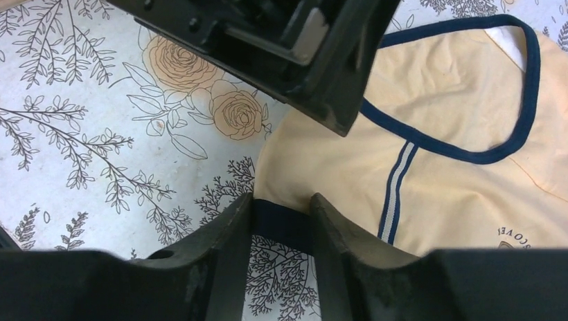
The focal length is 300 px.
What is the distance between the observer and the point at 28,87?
14.0 centimetres

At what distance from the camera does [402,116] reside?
0.177 m

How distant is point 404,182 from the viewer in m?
0.164

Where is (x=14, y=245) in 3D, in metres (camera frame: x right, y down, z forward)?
(-0.118, 0.038, 0.129)

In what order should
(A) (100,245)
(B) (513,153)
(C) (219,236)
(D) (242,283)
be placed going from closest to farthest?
(C) (219,236) → (D) (242,283) → (A) (100,245) → (B) (513,153)

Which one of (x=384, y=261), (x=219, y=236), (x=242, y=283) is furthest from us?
(x=242, y=283)

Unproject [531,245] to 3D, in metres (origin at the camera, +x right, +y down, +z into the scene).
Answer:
(0.146, 0.051, 0.175)

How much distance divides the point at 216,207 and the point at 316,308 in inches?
2.85

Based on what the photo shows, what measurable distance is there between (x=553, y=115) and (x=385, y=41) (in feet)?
0.423

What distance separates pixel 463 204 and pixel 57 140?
0.209 metres

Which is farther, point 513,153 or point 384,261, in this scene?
point 513,153

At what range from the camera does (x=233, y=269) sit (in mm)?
96

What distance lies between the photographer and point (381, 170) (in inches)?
6.36

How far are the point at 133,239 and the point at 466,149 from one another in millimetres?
189

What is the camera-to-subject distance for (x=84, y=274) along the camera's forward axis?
0.107 ft

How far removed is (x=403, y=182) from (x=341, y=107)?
2.91 inches

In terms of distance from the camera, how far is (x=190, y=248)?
8.1 centimetres

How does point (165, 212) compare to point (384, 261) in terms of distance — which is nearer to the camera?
point (384, 261)

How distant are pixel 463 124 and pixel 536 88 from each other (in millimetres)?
62

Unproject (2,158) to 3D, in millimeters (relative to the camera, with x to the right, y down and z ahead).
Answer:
(-128, -1, 134)

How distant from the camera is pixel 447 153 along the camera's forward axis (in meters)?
0.171

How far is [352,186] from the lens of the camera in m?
0.155

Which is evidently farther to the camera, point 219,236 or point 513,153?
point 513,153
